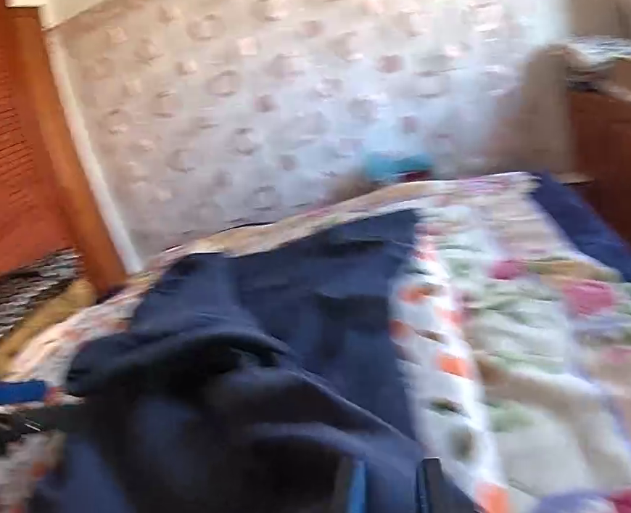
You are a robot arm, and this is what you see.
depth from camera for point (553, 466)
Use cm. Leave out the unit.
42
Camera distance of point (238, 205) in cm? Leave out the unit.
232
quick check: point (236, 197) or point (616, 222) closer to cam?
point (616, 222)
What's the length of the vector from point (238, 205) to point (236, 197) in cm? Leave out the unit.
5
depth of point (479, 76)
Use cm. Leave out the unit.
189
